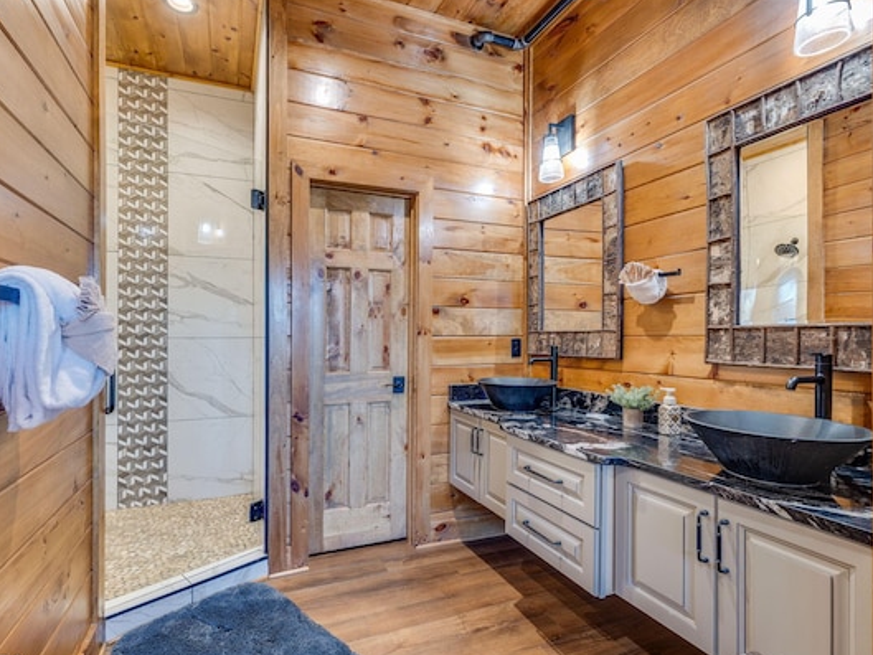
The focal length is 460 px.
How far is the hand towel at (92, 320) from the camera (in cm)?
94.7
